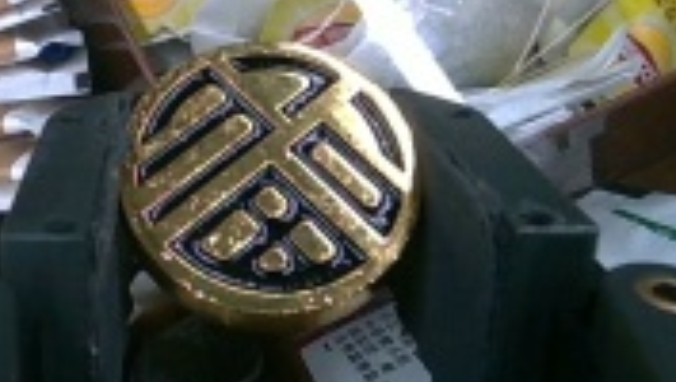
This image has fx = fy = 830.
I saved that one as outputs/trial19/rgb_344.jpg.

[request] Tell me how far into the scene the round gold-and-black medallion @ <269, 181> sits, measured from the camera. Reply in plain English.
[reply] The scene depth at the round gold-and-black medallion @ <269, 181> is 3.4 in.
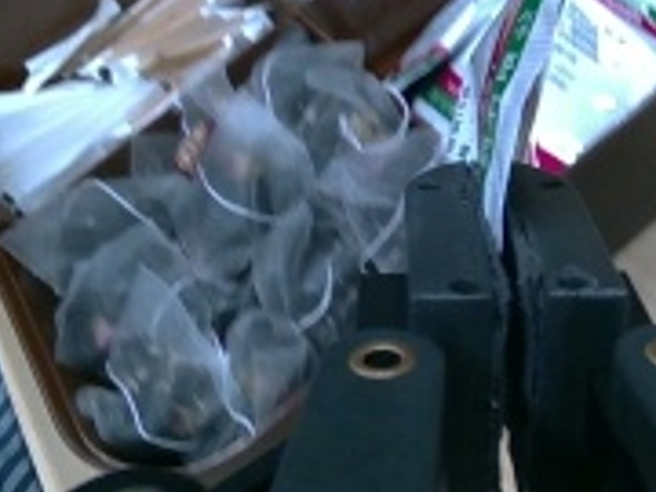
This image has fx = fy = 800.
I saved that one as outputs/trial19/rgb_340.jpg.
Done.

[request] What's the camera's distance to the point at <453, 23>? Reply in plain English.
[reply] The point at <453, 23> is at a depth of 9.7 in.
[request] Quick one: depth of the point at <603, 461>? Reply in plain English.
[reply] The estimated depth of the point at <603, 461> from the camera is 3.0 in.
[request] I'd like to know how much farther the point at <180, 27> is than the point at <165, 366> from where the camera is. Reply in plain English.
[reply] The range offset of the point at <180, 27> beyond the point at <165, 366> is 3.2 in.
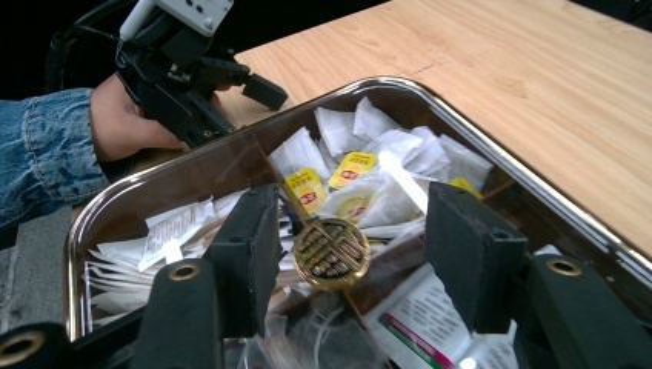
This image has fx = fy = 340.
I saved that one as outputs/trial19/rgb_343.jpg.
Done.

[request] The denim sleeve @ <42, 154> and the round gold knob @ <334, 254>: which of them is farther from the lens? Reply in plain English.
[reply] Ranking the denim sleeve @ <42, 154> and the round gold knob @ <334, 254> by depth, the farther comes out as the denim sleeve.
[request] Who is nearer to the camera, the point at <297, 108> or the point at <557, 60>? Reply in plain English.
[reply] Of the point at <297, 108> and the point at <557, 60>, the camera is closer to the point at <297, 108>.
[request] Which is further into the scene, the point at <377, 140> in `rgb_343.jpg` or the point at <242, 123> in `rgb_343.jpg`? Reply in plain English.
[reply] Between the point at <242, 123> in `rgb_343.jpg` and the point at <377, 140> in `rgb_343.jpg`, the one that lies farther from the camera is the point at <242, 123> in `rgb_343.jpg`.
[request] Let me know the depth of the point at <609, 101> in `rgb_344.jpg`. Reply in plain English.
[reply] The point at <609, 101> in `rgb_344.jpg` has a depth from the camera of 5.4 in.
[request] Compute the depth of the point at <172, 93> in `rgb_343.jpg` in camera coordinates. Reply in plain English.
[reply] The point at <172, 93> in `rgb_343.jpg` sits 9.4 in from the camera.
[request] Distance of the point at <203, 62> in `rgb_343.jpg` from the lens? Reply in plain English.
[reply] The point at <203, 62> in `rgb_343.jpg` appears at a camera distance of 10.8 in.
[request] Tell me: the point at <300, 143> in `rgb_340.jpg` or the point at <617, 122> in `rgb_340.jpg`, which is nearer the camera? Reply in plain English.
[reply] In the comparison between the point at <300, 143> in `rgb_340.jpg` and the point at <617, 122> in `rgb_340.jpg`, the closer to the camera is the point at <617, 122> in `rgb_340.jpg`.
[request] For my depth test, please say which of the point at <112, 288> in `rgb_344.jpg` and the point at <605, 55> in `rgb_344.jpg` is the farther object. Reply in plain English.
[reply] Checking the point at <112, 288> in `rgb_344.jpg` against the point at <605, 55> in `rgb_344.jpg`, the farther from the camera turns out to be the point at <605, 55> in `rgb_344.jpg`.
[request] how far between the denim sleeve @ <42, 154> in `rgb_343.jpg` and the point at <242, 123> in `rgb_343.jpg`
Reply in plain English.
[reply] In the real scene, the denim sleeve @ <42, 154> in `rgb_343.jpg` and the point at <242, 123> in `rgb_343.jpg` are separated by 6.3 in, point to point.
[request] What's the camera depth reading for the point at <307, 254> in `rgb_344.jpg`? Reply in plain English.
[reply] In camera coordinates, the point at <307, 254> in `rgb_344.jpg` has a depth of 3.3 in.
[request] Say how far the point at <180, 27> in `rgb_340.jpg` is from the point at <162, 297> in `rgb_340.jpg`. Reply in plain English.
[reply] The direct distance between the point at <180, 27> in `rgb_340.jpg` and the point at <162, 297> in `rgb_340.jpg` works out to 4.8 in.
